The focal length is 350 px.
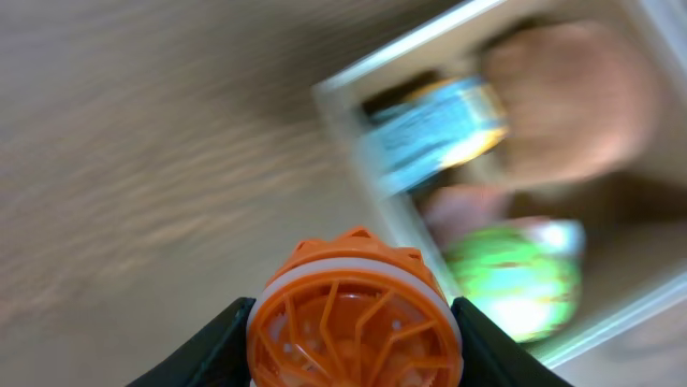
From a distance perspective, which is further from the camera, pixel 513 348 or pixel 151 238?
pixel 151 238

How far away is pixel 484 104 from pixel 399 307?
18.7 centimetres

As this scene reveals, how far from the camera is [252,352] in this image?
8.1 centimetres

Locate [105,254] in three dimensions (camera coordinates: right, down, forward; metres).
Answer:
(-0.196, 0.049, 0.282)

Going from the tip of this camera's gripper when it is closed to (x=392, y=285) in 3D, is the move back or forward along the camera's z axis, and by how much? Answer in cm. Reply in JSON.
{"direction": "back", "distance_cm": 1.7}

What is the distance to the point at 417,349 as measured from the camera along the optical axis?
80 mm

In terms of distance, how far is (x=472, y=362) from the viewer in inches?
2.97

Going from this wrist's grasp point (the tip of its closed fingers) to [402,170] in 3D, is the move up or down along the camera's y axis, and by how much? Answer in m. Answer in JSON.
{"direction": "up", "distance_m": 0.048}

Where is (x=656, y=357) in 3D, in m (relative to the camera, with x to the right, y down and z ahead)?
(0.250, 0.132, 0.278)

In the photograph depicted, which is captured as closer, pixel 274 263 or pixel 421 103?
pixel 421 103

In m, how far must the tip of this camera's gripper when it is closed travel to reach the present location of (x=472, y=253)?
0.112

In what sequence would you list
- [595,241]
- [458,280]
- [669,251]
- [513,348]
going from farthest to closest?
[595,241] > [669,251] > [458,280] > [513,348]

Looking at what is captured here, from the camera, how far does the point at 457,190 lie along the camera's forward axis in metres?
0.234

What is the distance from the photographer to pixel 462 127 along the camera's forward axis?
0.718ft

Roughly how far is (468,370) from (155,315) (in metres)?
0.278

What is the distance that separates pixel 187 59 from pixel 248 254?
0.169 metres

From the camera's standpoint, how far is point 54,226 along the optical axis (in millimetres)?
283

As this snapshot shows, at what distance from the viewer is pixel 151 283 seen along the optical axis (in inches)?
11.05

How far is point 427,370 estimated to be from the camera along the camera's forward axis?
0.264 feet

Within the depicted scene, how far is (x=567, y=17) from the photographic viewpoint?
0.233 m

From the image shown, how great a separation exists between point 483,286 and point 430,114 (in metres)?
0.106

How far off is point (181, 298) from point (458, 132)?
0.245m

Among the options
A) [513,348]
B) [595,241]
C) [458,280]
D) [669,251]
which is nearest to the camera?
[513,348]

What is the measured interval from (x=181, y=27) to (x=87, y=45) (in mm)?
81

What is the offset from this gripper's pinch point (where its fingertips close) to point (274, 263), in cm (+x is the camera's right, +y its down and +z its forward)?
(-5.7, 2.3, 18.6)

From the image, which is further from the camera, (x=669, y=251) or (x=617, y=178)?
(x=617, y=178)

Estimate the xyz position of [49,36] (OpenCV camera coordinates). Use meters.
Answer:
(-0.248, -0.132, 0.289)
